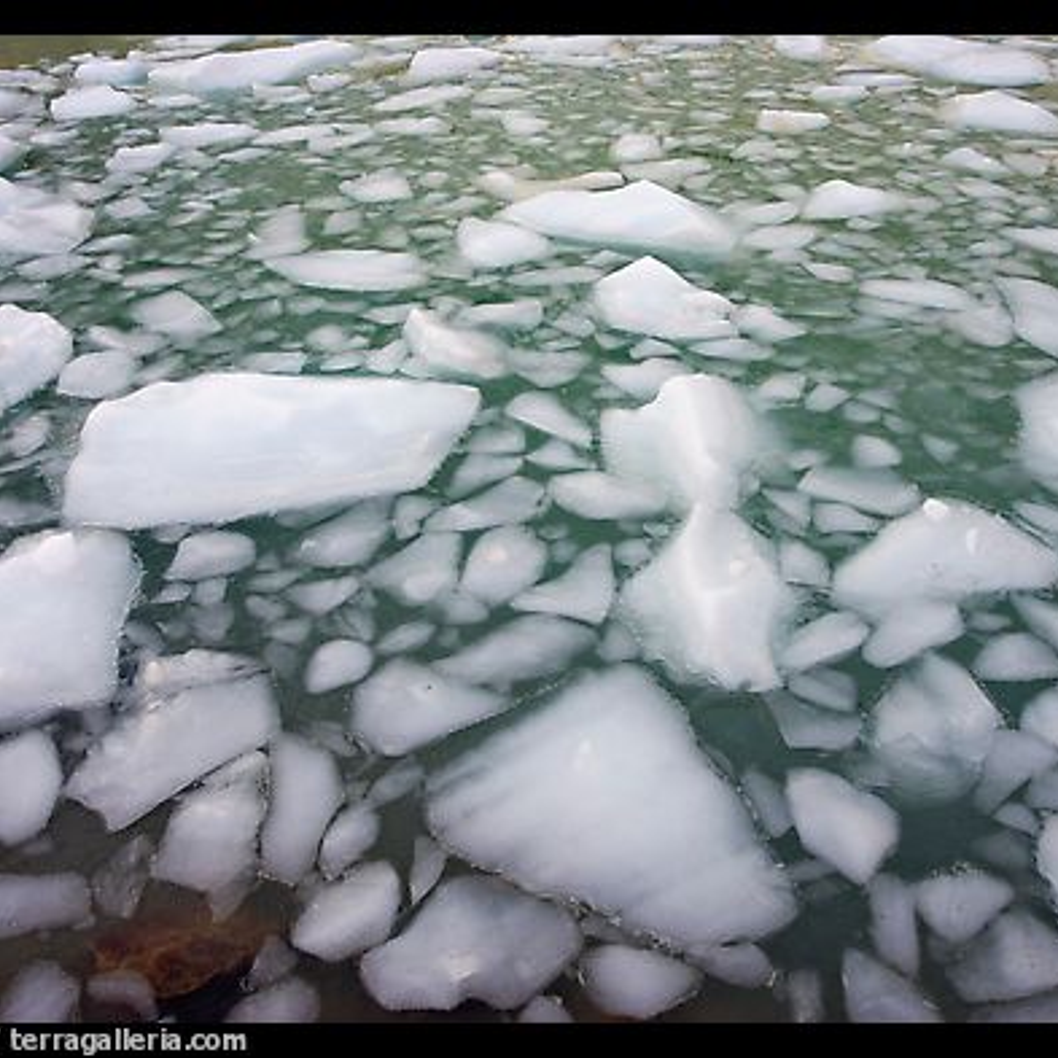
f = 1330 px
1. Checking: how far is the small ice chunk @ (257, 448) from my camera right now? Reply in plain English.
The depth of the small ice chunk @ (257, 448) is 227.0 cm.
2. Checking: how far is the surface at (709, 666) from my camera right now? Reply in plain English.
The depth of the surface at (709, 666) is 189.0 cm.
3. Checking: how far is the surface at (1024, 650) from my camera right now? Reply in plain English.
The depth of the surface at (1024, 650) is 190.7 cm.
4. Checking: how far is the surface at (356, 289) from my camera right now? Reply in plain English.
The depth of the surface at (356, 289) is 289.4 cm.
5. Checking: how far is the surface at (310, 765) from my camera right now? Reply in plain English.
The depth of the surface at (310, 765) is 177.3 cm.
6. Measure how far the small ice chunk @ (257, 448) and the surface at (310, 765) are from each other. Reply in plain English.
From the small ice chunk @ (257, 448) to the surface at (310, 765) it is 69.8 cm.
